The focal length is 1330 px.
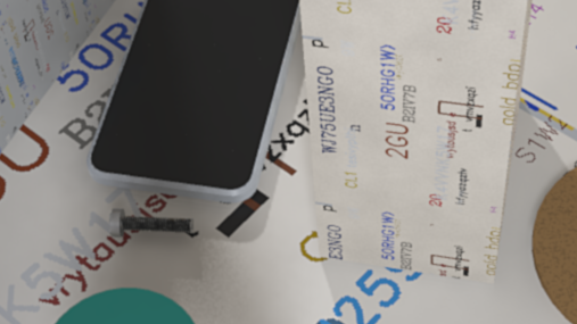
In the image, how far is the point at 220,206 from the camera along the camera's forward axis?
0.539 m

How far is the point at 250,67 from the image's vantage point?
57.1cm

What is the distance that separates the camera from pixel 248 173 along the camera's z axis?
1.764 feet

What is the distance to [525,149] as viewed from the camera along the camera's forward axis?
1.794 ft

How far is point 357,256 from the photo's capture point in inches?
20.26

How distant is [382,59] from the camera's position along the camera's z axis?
1.371ft

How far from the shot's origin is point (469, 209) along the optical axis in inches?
18.65

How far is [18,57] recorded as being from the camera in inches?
21.56

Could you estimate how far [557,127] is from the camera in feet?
1.812
